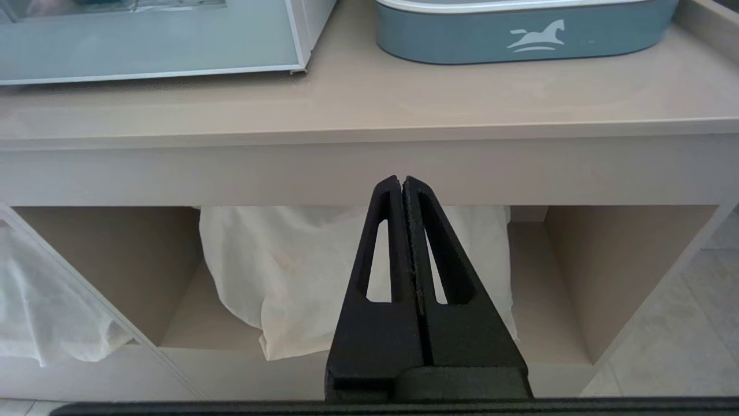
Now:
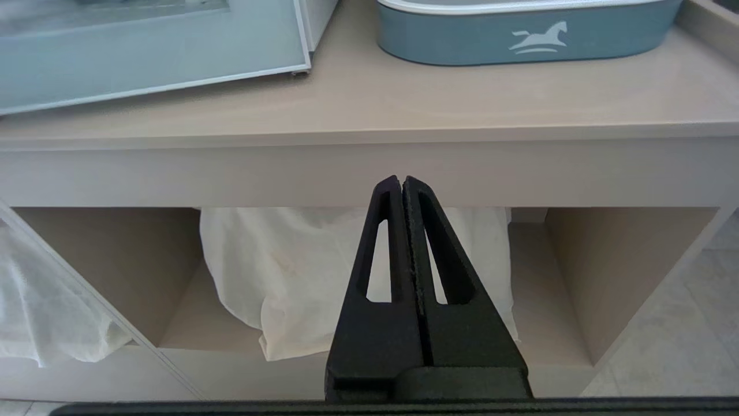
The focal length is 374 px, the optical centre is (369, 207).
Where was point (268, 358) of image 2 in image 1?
[268, 357]
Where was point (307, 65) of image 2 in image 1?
[300, 64]
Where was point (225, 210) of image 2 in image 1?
[224, 209]
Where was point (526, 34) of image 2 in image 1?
[524, 33]
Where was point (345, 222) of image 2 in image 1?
[344, 221]
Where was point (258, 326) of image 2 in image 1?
[259, 325]
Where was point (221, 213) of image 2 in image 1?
[221, 212]
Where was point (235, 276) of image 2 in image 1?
[235, 275]
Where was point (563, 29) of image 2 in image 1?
[561, 27]
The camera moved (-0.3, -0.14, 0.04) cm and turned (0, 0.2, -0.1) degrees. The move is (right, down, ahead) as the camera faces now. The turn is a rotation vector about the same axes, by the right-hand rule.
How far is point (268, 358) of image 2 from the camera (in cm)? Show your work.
In image 1: (268, 357)
Lens distortion: small
Without the rotation = (268, 357) rotated by (0, -0.2, 0.1) degrees = (266, 357)
Parallax in x = 266 - 268 = -2 px, too small to triangulate
Depth ≈ 69.1 cm
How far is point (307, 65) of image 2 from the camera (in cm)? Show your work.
In image 1: (300, 64)
Lens distortion: small
Without the rotation = (300, 64) rotated by (0, -0.2, 0.1) degrees = (299, 64)
Parallax in x = 299 - 307 = -8 px, too small to triangulate
Depth ≈ 39.1 cm
